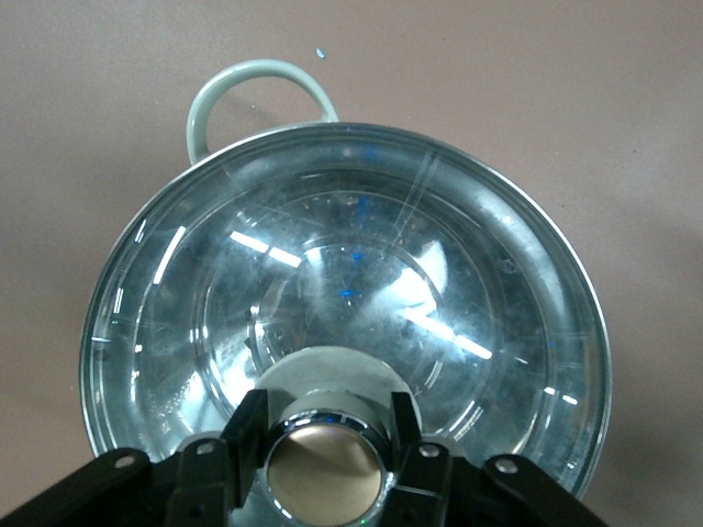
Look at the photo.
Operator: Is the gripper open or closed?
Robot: The gripper is partly closed, with its fingers on either side of a round knob.
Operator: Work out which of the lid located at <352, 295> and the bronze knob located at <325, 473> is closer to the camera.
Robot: bronze knob
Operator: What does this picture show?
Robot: A black gripper is at the knob of a clear glass lid, which has a pale loop handle sticking out from under it, on a plain brownish surface.
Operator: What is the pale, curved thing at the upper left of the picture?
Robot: It is a loop-shaped handle.
